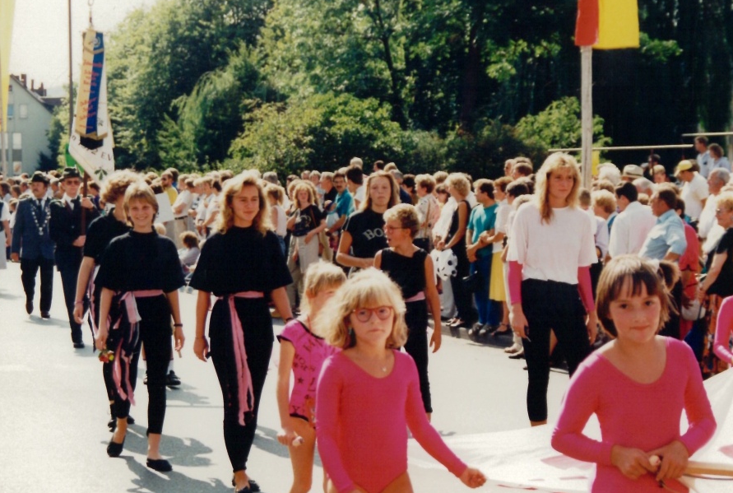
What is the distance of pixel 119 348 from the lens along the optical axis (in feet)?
24.8

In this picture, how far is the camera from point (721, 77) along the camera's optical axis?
109 ft

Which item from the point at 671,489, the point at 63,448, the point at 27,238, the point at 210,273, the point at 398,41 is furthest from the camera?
the point at 398,41

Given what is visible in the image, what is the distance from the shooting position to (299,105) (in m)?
28.6

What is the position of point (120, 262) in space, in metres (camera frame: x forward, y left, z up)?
(7.40, 1.70, -0.11)

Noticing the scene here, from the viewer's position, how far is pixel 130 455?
7.58 m

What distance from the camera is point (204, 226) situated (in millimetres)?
17797

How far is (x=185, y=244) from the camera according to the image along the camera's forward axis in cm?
1903

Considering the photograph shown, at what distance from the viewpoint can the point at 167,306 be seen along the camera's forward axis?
7.43 metres

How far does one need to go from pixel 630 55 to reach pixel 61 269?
83.3ft

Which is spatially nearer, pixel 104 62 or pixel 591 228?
pixel 591 228

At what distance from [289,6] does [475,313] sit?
29.8 metres

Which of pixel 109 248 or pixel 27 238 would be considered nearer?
pixel 109 248

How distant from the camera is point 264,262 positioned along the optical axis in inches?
250

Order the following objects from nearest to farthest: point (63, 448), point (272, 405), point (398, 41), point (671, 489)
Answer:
point (671, 489), point (63, 448), point (272, 405), point (398, 41)

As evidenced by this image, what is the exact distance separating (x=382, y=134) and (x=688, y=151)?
1083 centimetres

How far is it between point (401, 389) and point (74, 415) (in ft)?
18.8

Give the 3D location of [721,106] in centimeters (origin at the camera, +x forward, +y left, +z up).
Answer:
(3345, -1126, 443)

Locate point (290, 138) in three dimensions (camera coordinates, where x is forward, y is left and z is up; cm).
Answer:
(2565, 182, 260)

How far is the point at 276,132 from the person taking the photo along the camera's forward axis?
25.9 metres

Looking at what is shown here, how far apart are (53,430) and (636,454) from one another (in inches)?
243

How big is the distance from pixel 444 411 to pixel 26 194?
10602 mm
